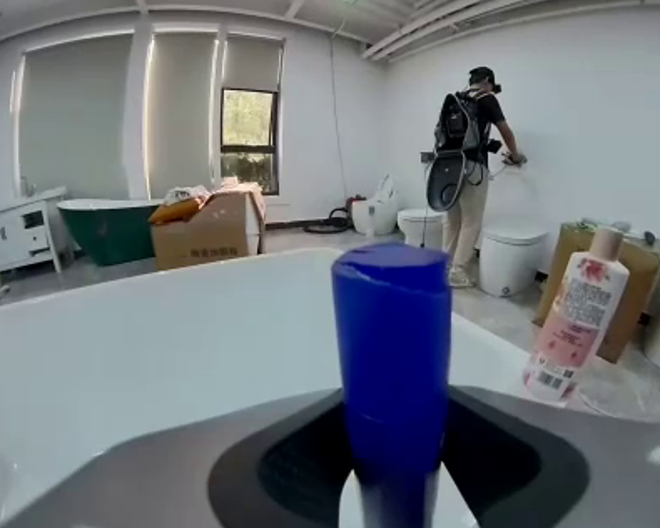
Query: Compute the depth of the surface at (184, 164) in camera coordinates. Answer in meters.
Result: 3.021 meters.
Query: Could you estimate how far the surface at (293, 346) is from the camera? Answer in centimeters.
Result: Roughly 66.3 centimeters from the viewpoint.
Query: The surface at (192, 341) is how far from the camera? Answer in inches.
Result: I'd estimate 24.5 inches.
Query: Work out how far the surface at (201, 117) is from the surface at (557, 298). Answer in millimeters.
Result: They're about 3789 millimeters apart.
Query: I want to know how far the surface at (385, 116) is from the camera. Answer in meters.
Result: Estimated at 3.622 meters.
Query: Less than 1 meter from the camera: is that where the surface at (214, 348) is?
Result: Yes.
